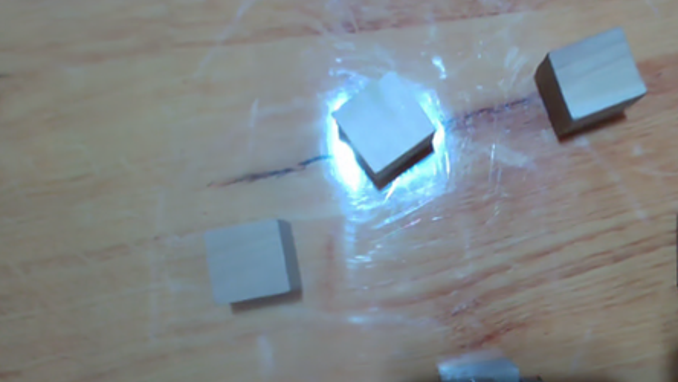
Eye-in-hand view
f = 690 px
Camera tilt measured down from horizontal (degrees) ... 82°
